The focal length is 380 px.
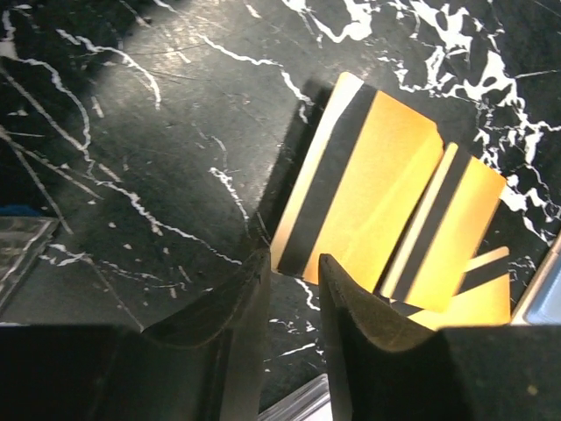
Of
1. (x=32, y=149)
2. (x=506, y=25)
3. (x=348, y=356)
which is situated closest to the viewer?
(x=348, y=356)

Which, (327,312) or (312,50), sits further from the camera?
(312,50)

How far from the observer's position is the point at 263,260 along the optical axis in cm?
13.1

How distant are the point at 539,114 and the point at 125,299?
0.238 metres

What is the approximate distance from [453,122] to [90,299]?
0.189 metres

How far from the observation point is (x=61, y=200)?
14.5 cm

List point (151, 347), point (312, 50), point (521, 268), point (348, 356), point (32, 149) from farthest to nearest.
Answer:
point (521, 268) → point (312, 50) → point (32, 149) → point (348, 356) → point (151, 347)

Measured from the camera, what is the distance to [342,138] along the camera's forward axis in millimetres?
156

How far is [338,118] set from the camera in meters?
0.153

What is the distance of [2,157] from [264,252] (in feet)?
0.329

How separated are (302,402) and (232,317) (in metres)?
0.128

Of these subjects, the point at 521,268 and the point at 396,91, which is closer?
the point at 396,91

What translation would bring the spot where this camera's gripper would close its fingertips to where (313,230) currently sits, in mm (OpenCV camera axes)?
(10, -11, 13)

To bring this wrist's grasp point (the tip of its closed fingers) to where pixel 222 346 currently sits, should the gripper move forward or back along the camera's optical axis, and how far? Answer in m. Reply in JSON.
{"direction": "back", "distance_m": 0.084}

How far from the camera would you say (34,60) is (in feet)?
0.439

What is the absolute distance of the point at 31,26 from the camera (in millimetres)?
132

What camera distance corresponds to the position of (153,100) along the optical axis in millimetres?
148

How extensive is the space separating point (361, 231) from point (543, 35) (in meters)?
0.153

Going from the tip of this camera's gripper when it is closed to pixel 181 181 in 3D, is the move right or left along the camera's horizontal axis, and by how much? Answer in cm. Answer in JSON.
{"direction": "left", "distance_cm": 4.5}

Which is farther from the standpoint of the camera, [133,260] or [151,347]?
[133,260]

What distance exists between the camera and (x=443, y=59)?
0.183 m

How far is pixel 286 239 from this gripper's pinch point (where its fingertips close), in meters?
0.015

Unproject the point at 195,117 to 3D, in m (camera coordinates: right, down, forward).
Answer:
(-0.034, -0.037, 0.153)

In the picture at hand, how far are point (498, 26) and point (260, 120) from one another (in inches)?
5.35

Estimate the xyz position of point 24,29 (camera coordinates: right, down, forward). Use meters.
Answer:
(-0.086, -0.061, 0.131)

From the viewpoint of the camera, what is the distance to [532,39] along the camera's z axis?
0.647 ft

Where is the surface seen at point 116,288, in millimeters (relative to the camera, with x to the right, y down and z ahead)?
(-67, 32, 158)
